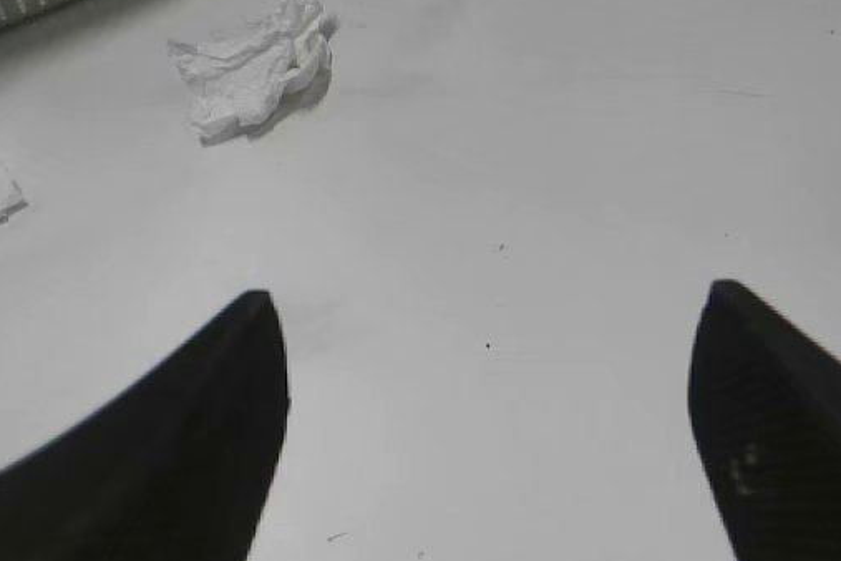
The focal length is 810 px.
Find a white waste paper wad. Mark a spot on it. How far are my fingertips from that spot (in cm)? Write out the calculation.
Where the fingertips would meet: pixel (495, 354), depth ≈ 12.1 cm
White waste paper wad: pixel (239, 73), depth ≈ 44.2 cm
Ahead = object depth − fingertip depth = 44.2 − 12.1 = 32.1 cm
Right of the fingertips ≈ -14.1 cm
Down from the fingertips ≈ -8.5 cm
Distance = √(ahead² + right² + down²) = √(32.1² + (-14.1)² + (-8.5)²) = 36.1 cm
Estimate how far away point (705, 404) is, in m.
0.12
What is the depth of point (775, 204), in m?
0.42
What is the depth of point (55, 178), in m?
0.40
